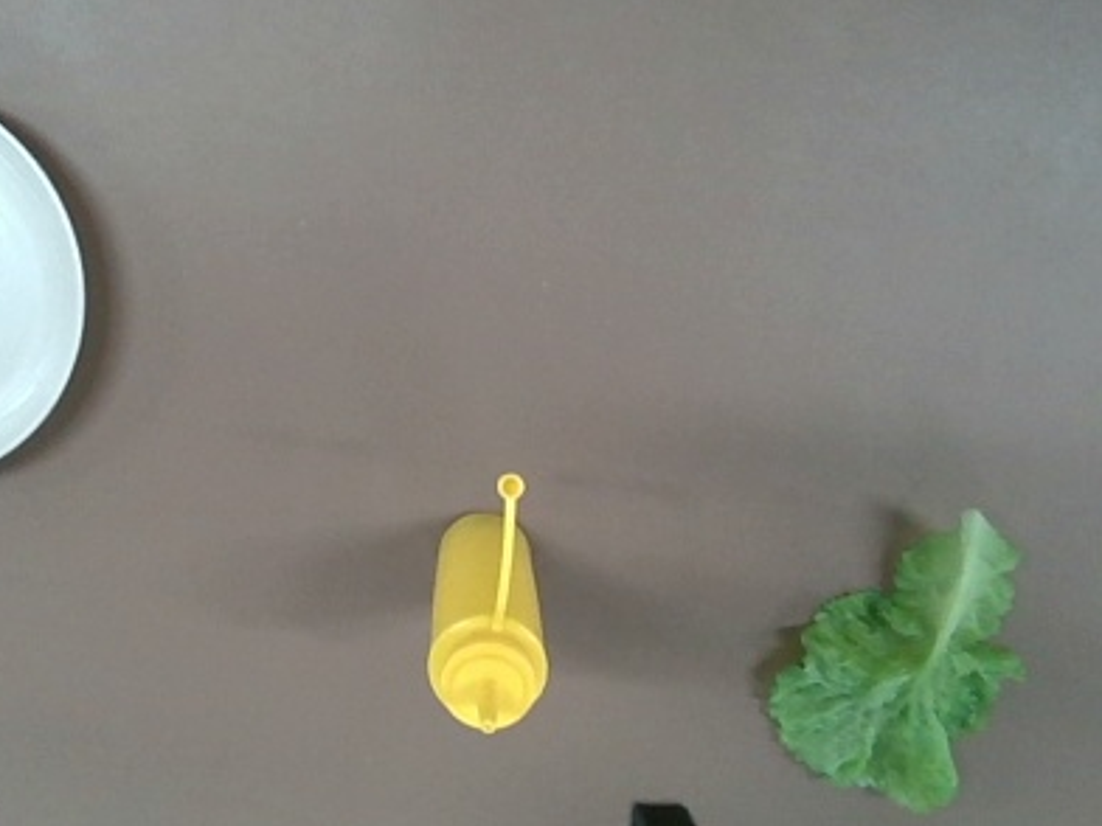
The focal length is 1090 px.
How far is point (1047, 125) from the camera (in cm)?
50.4
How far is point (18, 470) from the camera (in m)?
0.576
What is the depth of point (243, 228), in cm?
53.8
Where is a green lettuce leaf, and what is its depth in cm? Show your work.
Pixel: (900, 672)
Edges: (827, 602), (995, 698)
Size in the image = √((995 - 827)² + (698 - 602)²) = 193 px
True size ≈ 10.1 cm
Distance = focal length × true size / size in the image = 1090 × 10.1 / 193 = 57.0 cm
